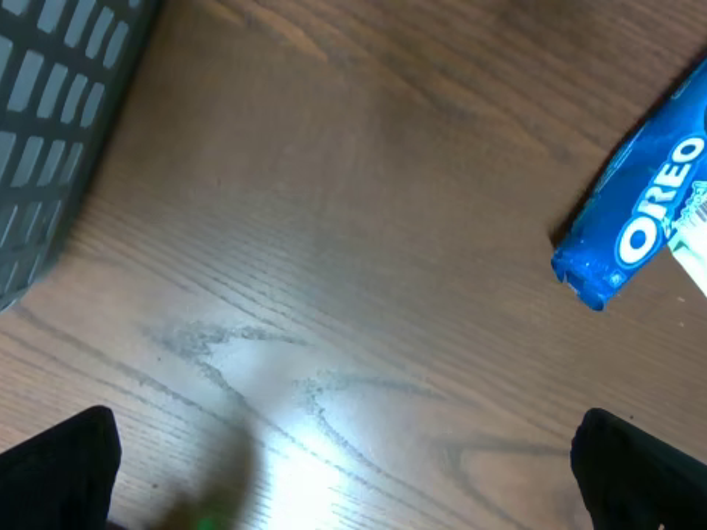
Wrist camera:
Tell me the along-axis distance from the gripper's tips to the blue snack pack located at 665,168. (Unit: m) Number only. 0.22
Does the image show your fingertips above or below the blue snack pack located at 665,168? below
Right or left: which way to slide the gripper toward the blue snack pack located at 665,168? right
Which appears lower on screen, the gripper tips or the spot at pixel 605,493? the spot at pixel 605,493
